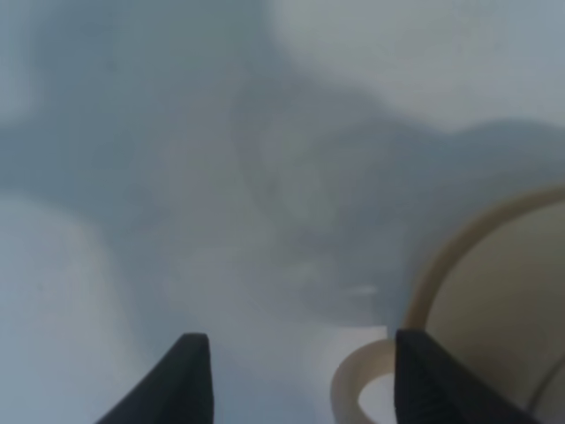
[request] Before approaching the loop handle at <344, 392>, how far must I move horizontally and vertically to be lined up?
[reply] Right: 0.8 inches, down: 2.7 inches
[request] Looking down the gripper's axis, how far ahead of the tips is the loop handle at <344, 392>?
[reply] About 2.5 inches
